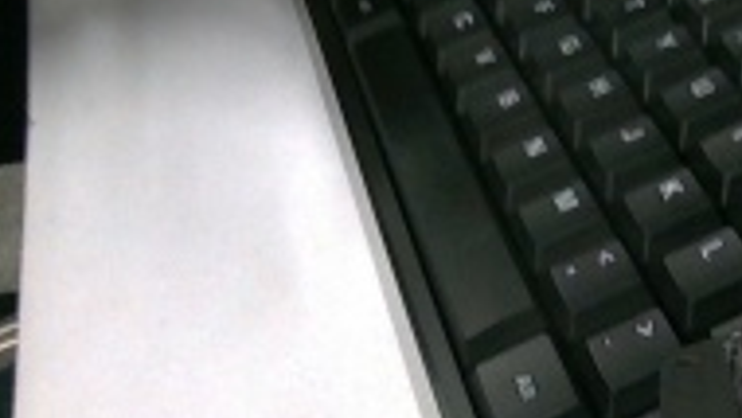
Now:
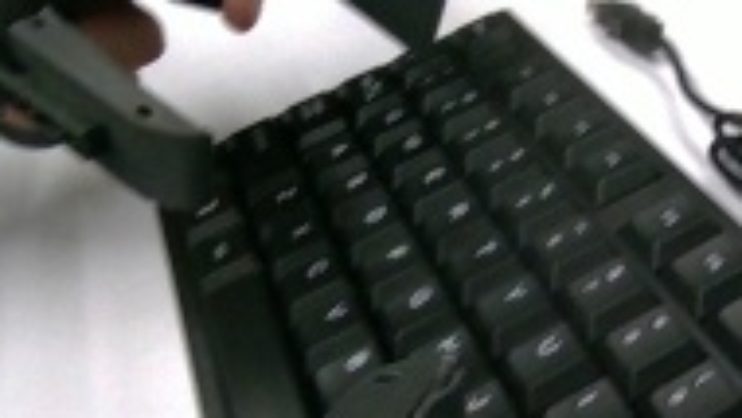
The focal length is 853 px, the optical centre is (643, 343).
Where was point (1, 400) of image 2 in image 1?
[155, 143]
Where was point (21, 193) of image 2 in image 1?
out of view
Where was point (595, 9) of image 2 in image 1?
out of view
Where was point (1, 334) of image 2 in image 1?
[149, 87]
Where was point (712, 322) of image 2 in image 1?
out of view
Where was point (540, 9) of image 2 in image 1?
out of view
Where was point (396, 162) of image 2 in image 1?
out of view
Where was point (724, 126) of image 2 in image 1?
out of view
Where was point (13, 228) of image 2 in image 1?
out of view
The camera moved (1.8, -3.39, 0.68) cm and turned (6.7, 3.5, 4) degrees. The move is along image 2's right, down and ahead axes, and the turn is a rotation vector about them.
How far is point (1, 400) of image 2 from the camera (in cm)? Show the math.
In image 1: (155, 143)
Lens distortion: too large to triangulate
Estimated depth ≈ 22.9 cm
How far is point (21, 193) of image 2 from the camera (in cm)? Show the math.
In image 1: out of view, so can't triangulate
Estimated depth ≈ 29.9 cm
